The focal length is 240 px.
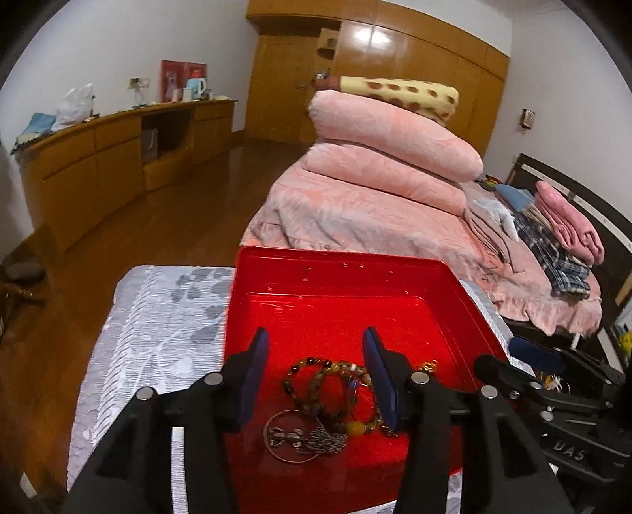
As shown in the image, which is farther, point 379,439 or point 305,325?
point 305,325

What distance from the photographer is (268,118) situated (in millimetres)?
3117

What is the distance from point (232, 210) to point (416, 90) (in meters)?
1.197

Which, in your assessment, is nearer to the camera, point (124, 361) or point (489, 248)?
point (124, 361)

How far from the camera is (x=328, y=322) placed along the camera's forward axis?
26.3cm

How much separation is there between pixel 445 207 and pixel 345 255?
2.383ft

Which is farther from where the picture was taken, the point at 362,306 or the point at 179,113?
the point at 179,113

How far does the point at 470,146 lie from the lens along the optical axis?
2.256 feet

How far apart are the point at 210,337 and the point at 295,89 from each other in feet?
12.102

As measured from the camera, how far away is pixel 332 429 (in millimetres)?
164

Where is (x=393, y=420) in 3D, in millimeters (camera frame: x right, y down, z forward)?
(24, 48, 63)

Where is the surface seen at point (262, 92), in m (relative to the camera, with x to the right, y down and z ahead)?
(-0.816, -2.657, 2.878)

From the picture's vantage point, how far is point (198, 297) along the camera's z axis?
0.250 m

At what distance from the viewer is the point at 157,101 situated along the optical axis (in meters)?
1.402

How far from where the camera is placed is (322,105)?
65.4cm

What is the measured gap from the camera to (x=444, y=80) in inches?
79.96

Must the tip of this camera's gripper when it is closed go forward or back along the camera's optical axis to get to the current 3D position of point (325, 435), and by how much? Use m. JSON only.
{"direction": "forward", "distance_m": 0.029}

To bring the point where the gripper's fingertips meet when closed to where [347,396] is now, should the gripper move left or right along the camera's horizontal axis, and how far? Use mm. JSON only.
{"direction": "right", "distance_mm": 28}

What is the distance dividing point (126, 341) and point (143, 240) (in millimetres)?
1124

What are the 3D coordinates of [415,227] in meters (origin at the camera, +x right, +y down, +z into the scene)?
(0.294, -0.126, 0.671)

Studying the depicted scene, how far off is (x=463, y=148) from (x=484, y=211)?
320mm

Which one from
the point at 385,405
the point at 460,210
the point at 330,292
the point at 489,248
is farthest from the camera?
the point at 460,210

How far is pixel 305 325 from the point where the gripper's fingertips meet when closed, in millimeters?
126

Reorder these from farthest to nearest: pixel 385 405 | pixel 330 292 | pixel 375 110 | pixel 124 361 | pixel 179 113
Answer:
pixel 179 113, pixel 375 110, pixel 330 292, pixel 124 361, pixel 385 405

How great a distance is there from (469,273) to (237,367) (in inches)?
31.14

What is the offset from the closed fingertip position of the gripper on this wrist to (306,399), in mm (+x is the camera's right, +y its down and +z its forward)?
(-8, 75, 54)

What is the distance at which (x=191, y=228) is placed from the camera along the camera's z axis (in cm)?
118.2
